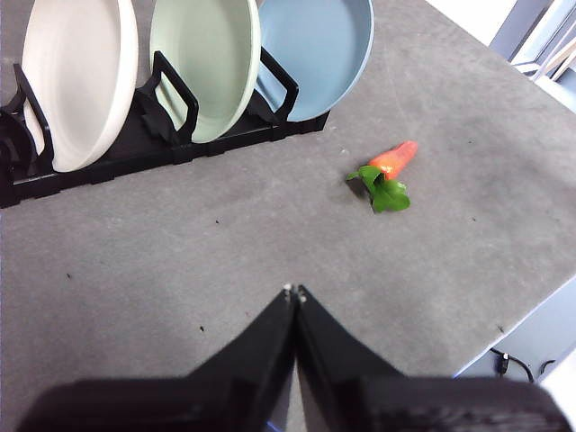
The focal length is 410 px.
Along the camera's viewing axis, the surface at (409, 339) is 41.5 centimetres out.
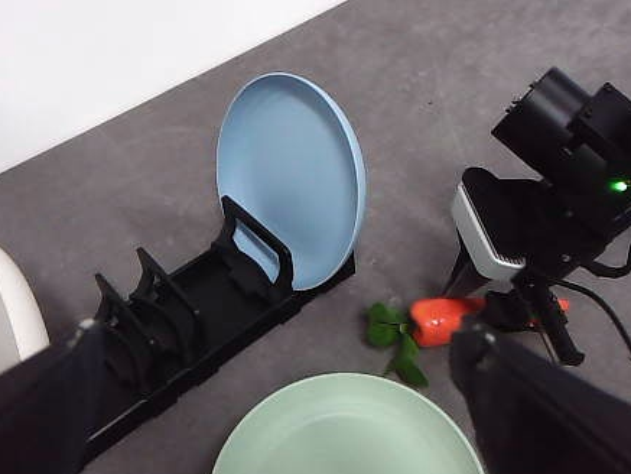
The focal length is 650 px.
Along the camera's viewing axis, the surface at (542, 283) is 48.5 centimetres out.
